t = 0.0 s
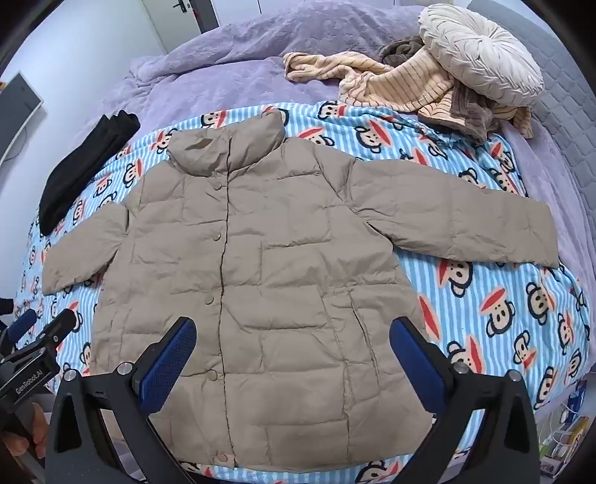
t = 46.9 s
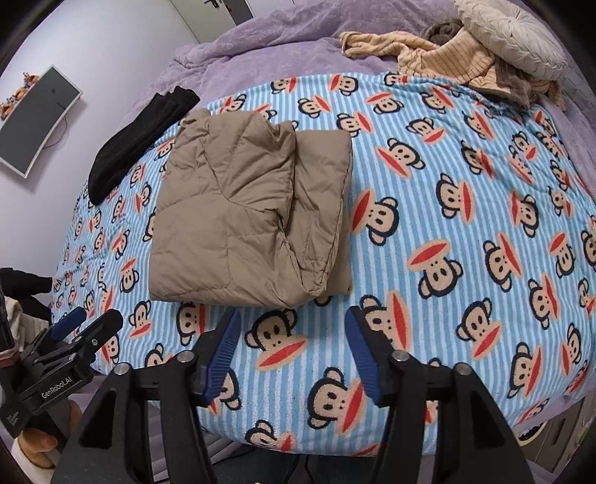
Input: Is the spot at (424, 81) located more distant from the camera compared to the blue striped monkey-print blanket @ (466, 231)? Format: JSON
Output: {"value": true}
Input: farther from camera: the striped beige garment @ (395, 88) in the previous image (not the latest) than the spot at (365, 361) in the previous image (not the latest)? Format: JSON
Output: {"value": true}
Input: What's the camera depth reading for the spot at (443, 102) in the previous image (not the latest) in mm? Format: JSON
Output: {"value_mm": 350}
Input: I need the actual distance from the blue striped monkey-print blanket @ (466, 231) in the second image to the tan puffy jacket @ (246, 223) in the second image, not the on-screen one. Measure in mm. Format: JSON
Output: {"value_mm": 308}
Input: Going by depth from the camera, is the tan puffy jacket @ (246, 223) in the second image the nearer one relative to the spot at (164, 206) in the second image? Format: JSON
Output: {"value": true}
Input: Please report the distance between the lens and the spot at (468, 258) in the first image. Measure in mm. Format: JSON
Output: {"value_mm": 273}
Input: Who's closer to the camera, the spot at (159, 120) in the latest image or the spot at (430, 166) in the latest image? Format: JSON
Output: {"value": "spot at (430, 166) in the latest image"}
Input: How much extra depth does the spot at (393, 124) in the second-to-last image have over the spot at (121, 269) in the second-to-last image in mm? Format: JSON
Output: {"value_mm": 56}
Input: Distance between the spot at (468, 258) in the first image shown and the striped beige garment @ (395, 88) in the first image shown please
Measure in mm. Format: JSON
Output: {"value_mm": 428}
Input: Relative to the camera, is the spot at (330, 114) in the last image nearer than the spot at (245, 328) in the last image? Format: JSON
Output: {"value": false}
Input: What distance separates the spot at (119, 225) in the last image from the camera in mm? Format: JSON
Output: {"value_mm": 475}
